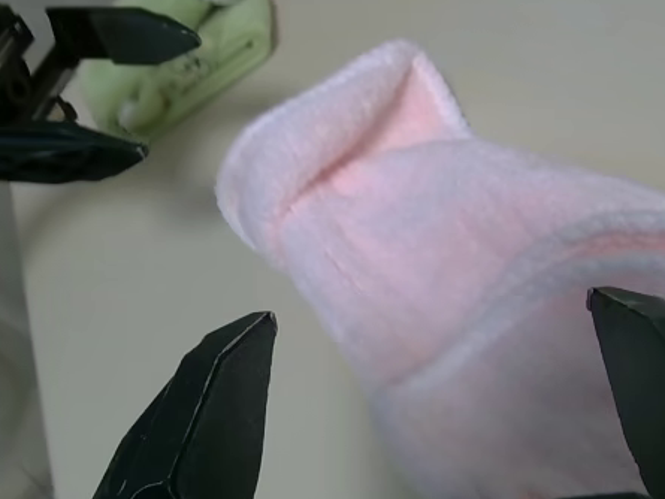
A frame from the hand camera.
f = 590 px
Give the 3D distance separating the towel at pixel (486, 260) and the spot at (395, 448).
Approximately 2.8in

What's the camera's distance to the towel at pixel (486, 260)?
Approximately 8.1in

From the camera, how far is the spot at (395, 448)?
Approximately 7.3in

